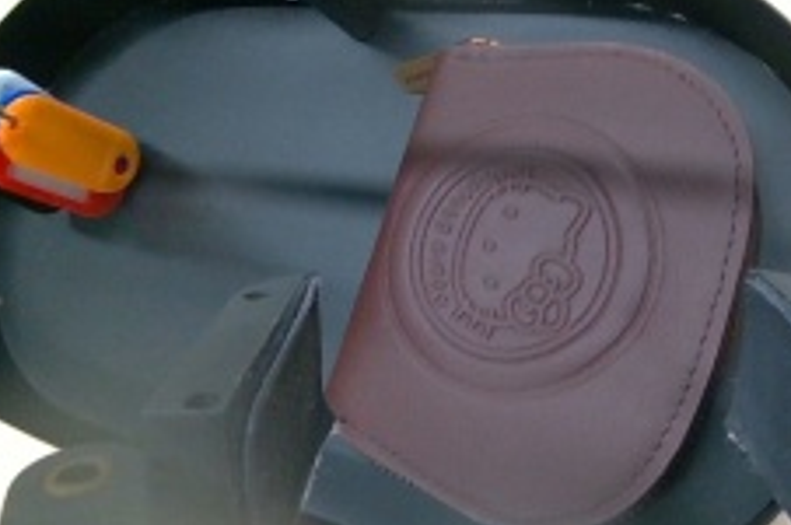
How wide does the hand have to open to take the brown leather pouch? Reply in plain English. I'd say 80mm.
Looking at this photo, what's the depth of the brown leather pouch? Reply in plain English. Its depth is about 163mm.
